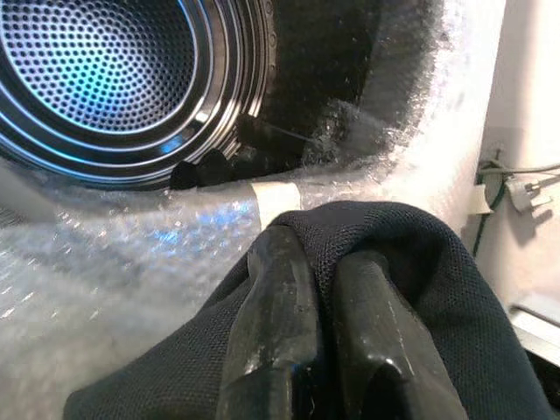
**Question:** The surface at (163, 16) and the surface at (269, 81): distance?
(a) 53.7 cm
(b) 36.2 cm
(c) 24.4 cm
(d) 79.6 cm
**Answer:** (c)

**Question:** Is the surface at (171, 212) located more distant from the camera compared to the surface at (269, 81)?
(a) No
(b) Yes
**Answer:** (a)

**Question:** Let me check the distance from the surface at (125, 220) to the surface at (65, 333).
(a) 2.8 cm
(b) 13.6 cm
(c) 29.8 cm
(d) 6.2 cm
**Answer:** (d)

